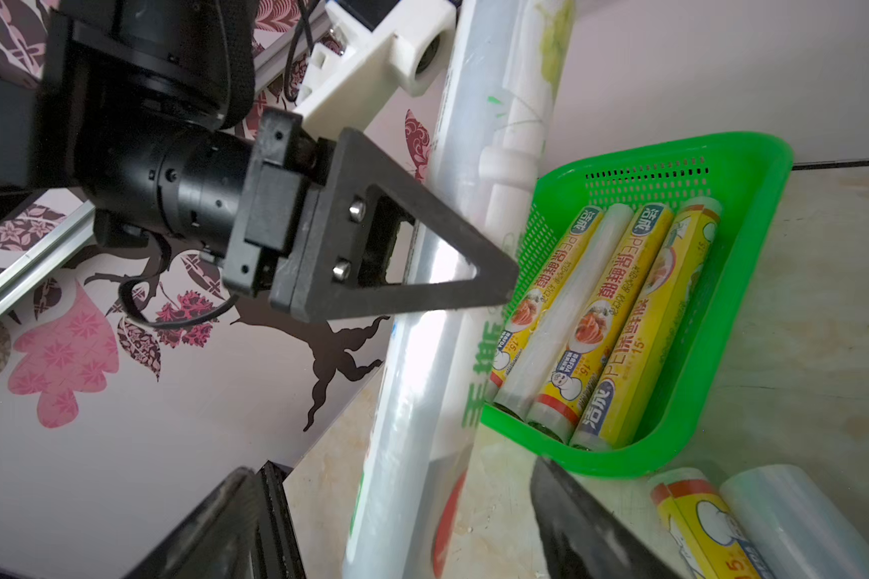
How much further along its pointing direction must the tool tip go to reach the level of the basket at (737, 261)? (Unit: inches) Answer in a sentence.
The axial distance from the jaws to the basket is 7.3 inches.
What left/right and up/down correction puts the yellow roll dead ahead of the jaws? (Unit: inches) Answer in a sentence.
The gripper is lined up with the yellow roll once it moves 7.9 inches to the right and 5.6 inches down.
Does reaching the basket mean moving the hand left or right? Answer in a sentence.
Relative to the gripper, the basket is on the right.
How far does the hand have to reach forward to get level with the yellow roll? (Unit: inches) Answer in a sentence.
Counting only the direction the gripper points, the yellow roll is ahead of the jaw tips by 2.6 inches.
